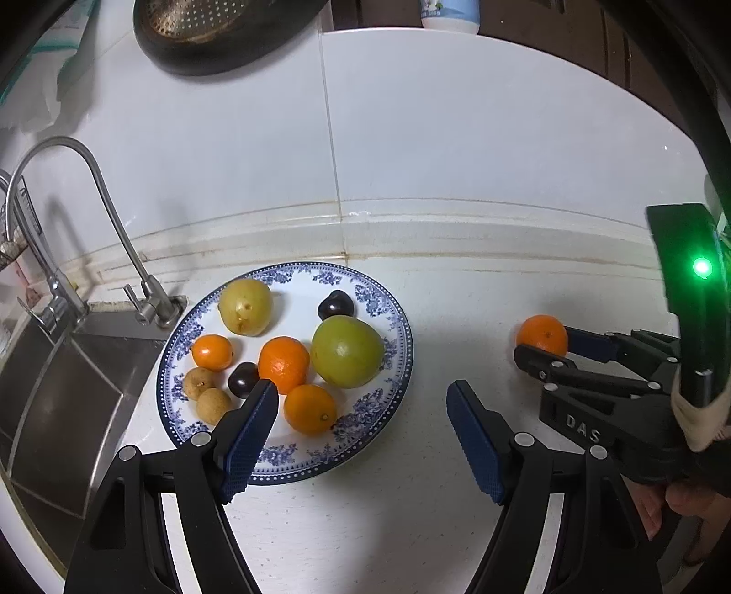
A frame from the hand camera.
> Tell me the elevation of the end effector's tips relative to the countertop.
To bring its tips level with the countertop, the hand must descend 2.4 inches.
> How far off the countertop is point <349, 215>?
Point <349, 215> is 1.8 inches above the countertop.
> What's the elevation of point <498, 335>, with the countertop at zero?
Measured up from the countertop, point <498, 335> is at 0.0 inches.
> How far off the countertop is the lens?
The camera is 6.9 inches above the countertop.
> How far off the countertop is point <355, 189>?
Measured up from the countertop, point <355, 189> is at 2.9 inches.
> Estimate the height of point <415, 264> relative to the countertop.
Relative to the countertop, the height of point <415, 264> is 0.0 inches.
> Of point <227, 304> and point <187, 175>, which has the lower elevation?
The one that's lower is point <227, 304>.
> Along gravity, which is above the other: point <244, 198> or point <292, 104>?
Of point <244, 198> and point <292, 104>, point <292, 104> is higher.
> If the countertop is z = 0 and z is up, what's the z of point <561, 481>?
Relative to the countertop, the height of point <561, 481> is 3.8 inches.
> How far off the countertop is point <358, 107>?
Point <358, 107> is 6.4 inches above the countertop.
